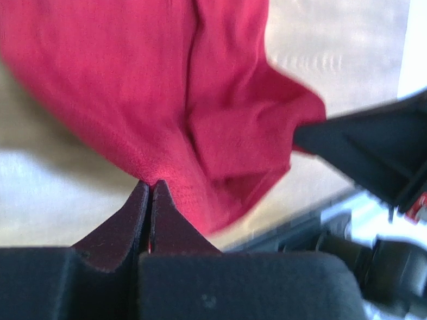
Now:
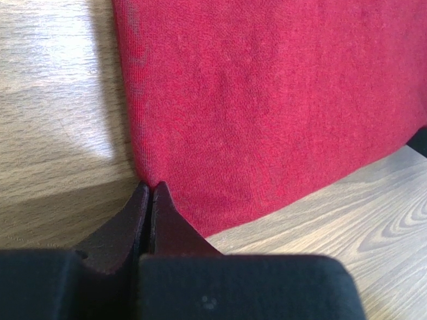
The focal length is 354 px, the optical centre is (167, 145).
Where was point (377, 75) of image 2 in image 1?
out of view
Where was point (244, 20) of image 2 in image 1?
out of view
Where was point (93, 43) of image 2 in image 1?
out of view
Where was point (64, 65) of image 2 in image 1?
out of view
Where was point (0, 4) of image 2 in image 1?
out of view
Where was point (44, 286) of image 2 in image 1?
on the gripper
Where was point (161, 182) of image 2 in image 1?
on the gripper
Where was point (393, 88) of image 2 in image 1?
out of view
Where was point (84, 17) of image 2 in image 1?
out of view
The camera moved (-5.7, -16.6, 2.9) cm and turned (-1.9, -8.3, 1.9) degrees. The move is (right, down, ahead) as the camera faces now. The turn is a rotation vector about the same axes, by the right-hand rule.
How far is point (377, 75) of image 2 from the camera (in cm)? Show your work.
Match in image 1: out of view, so can't triangulate
Estimated depth ≈ 22.7 cm
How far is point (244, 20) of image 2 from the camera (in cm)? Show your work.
Match in image 1: out of view, so can't triangulate
Estimated depth ≈ 16.1 cm
